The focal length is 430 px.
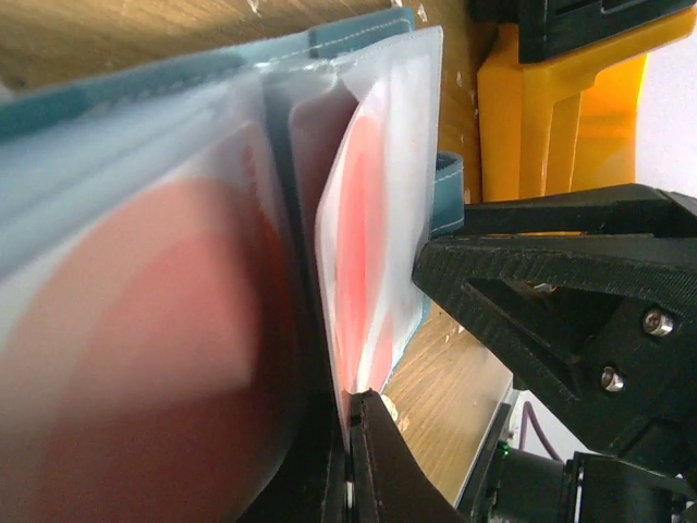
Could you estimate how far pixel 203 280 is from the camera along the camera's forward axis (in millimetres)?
67

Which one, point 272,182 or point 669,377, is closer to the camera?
point 272,182

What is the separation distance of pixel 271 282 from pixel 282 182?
0.063ft

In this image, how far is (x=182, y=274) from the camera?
0.207ft

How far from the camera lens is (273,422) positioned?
9.0 centimetres

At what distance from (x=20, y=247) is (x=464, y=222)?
129 millimetres

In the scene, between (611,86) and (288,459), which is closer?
(288,459)

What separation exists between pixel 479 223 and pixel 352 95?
0.077 m

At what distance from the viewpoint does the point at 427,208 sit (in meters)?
0.127

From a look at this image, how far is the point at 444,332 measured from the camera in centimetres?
21.0

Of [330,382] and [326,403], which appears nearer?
[326,403]

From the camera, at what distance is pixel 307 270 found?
9.3cm

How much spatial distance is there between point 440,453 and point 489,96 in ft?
0.617

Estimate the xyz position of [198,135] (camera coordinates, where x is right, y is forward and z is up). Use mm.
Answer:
(-22, 62, 19)

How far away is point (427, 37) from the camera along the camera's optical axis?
103 mm

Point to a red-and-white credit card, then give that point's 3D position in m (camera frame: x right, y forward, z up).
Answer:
(370, 251), at (0.006, 0.104, 0.004)

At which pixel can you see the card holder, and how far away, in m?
(164, 76), 0.056 m

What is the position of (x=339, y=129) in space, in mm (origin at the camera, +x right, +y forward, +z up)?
(-2, 90, 29)

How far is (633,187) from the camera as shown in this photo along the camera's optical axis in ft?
0.479
